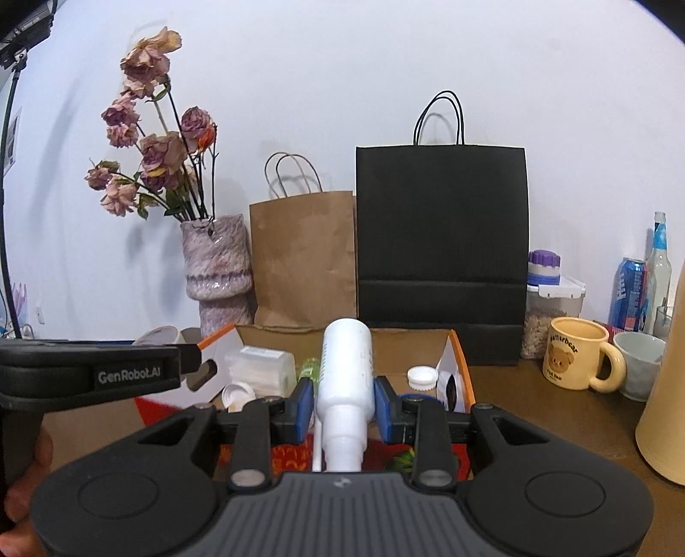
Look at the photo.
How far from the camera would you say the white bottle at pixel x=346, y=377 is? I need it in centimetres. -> Approx. 13.4 centimetres.
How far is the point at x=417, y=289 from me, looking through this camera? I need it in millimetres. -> Approx. 457 millimetres.
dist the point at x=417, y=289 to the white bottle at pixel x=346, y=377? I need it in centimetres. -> Approx. 34.5 centimetres.
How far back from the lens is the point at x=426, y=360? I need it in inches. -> Approx. 16.9 inches.
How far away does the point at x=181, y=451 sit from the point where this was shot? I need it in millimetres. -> Approx. 61 millimetres.
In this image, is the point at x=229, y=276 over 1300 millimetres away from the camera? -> No.
